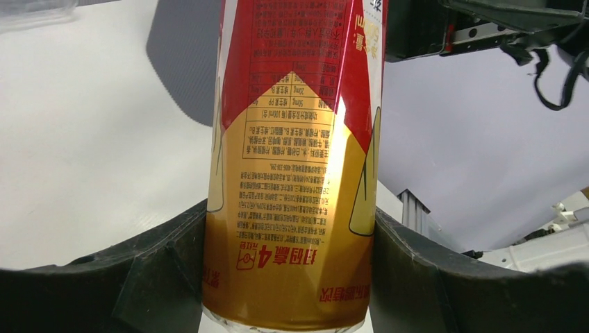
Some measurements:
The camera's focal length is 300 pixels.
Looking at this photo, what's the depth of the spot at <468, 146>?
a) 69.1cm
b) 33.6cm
a) 69.1cm

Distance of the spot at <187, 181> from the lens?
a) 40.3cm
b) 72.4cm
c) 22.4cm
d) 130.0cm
a) 40.3cm

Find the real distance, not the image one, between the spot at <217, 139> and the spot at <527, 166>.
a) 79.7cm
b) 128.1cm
a) 79.7cm

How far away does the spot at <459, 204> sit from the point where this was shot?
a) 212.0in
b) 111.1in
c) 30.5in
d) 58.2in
c) 30.5in

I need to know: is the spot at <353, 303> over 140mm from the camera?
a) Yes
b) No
b) No

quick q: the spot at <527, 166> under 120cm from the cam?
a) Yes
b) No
a) Yes

